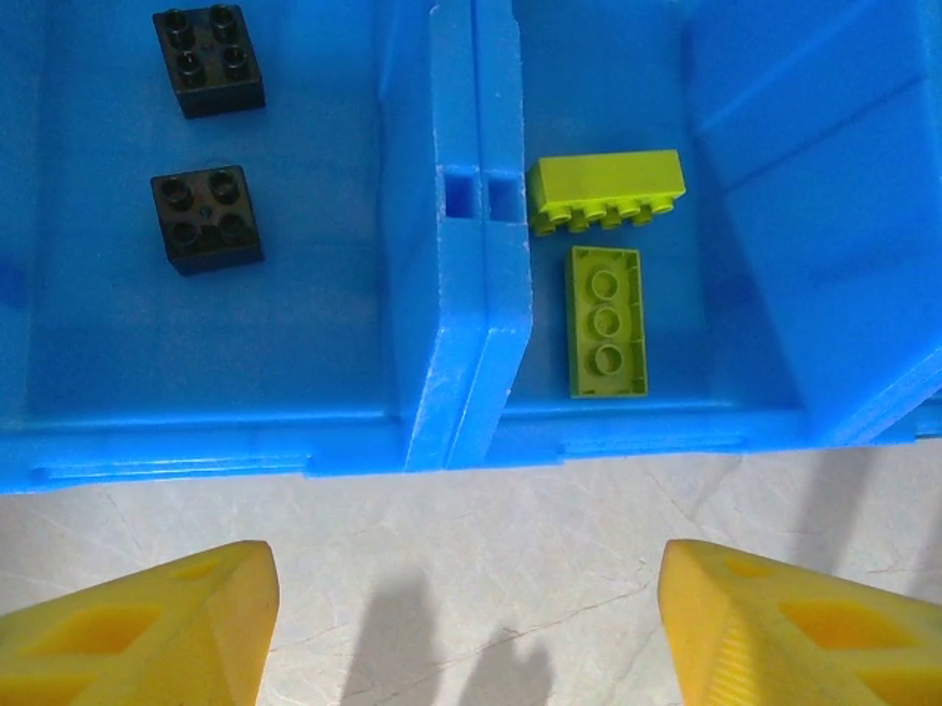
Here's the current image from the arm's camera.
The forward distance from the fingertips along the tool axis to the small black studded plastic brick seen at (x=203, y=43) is 17.7 cm.
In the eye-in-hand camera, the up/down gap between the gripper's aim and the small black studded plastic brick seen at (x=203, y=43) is 8.3 cm up.
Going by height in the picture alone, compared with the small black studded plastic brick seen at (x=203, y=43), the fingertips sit lower.
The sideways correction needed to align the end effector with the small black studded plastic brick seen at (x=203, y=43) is 9.8 cm left.
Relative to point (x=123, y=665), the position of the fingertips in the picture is higher.
